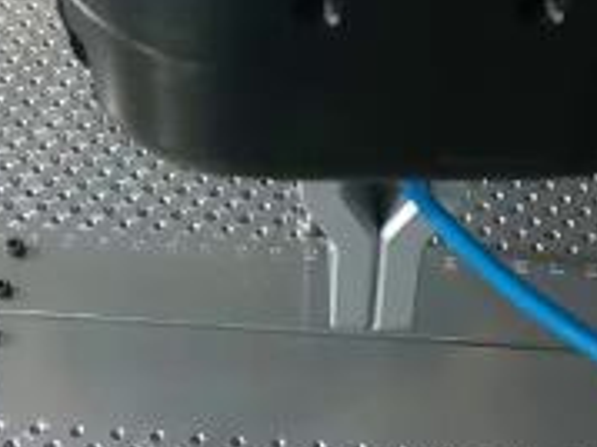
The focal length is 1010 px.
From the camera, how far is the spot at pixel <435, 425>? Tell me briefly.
In this image, the depth of the spot at pixel <435, 425> is roughly 19.9 inches.

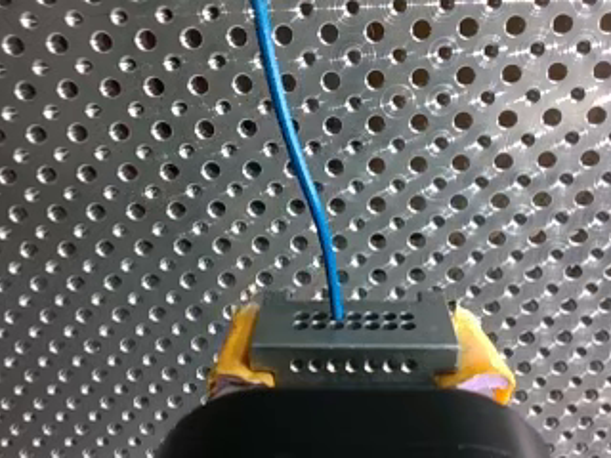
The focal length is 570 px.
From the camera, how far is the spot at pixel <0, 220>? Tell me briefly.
In this image, the depth of the spot at pixel <0, 220> is roughly 12.0 inches.

